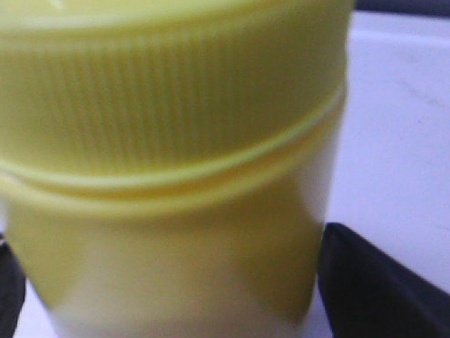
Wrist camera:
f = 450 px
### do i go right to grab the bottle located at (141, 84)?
no

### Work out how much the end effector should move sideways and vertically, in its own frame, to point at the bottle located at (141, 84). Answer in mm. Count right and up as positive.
(-15, 30)

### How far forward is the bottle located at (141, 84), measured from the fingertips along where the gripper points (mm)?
70

